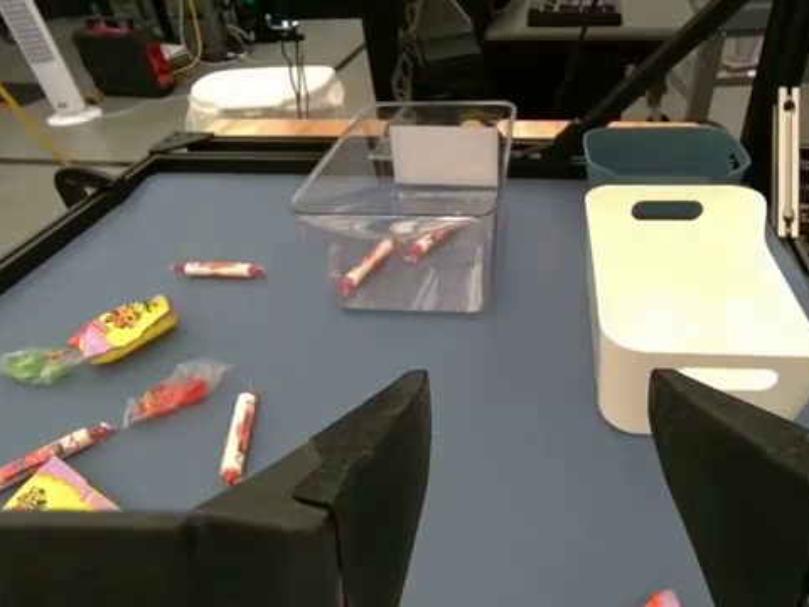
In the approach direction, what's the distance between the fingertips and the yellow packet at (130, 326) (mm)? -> approximately 303 millimeters
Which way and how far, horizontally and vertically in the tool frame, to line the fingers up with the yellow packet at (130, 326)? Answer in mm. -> left by 296 millimeters; down by 105 millimeters
